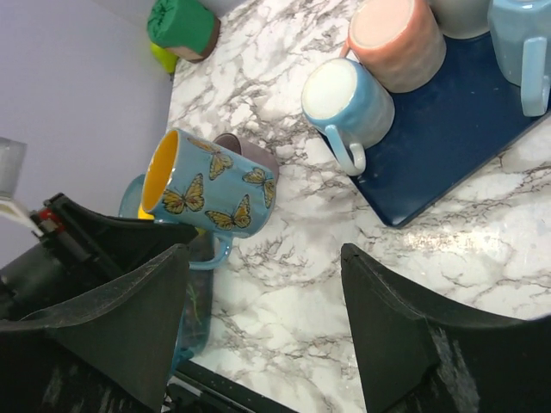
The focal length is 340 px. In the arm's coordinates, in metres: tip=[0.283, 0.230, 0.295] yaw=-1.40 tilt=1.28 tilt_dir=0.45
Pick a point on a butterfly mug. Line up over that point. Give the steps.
Butterfly mug: at (201, 185)
Spot straight below the gripper: (452, 284)
Offset right in the picture ~ -0.134 m
Offset up in the picture ~ 0.083 m
Picture right, in the arm's axes = (cos(yaw), sin(yaw)) = (cos(-1.40), sin(-1.40)) = (0.170, -0.985)
Picture up, in the arm's axes = (-sin(yaw), cos(yaw)) = (0.985, 0.170)
Move = offset right * picture right + offset up * picture up = -0.134 * (0.170, -0.985) + 0.083 * (0.985, 0.170) = (0.059, 0.146) m
New position = tip + move = (0.283, 0.230) + (0.059, 0.146) = (0.342, 0.376) m
Distance to move = sqrt(0.059**2 + 0.146**2) = 0.157 m
Lined up before the move (within 0.02 m)? 0.157 >= 0.02, so no
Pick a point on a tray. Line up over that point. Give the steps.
Tray: at (460, 120)
Spot straight below the gripper: (452, 284)
Offset right in the picture ~ 0.037 m
Offset up in the picture ~ 0.174 m
Picture right, in the arm's axes = (cos(yaw), sin(yaw)) = (cos(-1.40), sin(-1.40)) = (0.170, -0.985)
Picture up, in the arm's axes = (-sin(yaw), cos(yaw)) = (0.985, 0.170)
Move = offset right * picture right + offset up * picture up = 0.037 * (0.170, -0.985) + 0.174 * (0.985, 0.170) = (0.178, -0.007) m
New position = tip + move = (0.283, 0.230) + (0.178, -0.007) = (0.461, 0.223) m
Distance to move = sqrt(0.178**2 + (-0.007)**2) = 0.178 m
Lined up before the move (within 0.02 m)? 0.178 >= 0.02, so no
